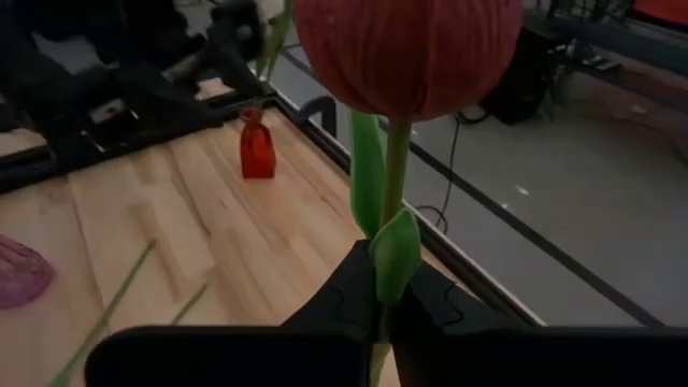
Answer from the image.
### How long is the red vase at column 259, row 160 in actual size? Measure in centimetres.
11.2 cm

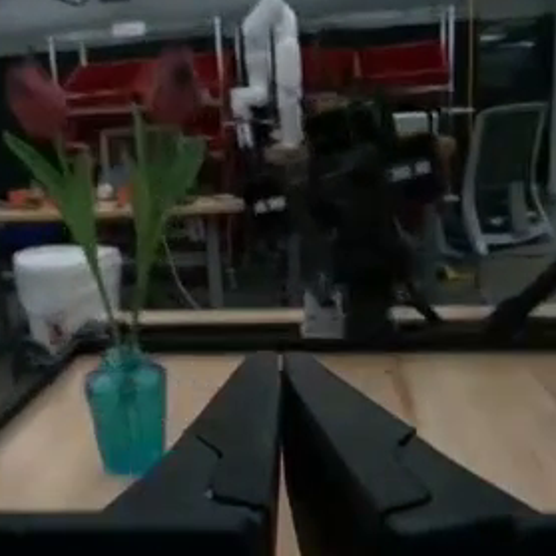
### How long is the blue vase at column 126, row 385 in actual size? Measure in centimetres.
10.4 cm

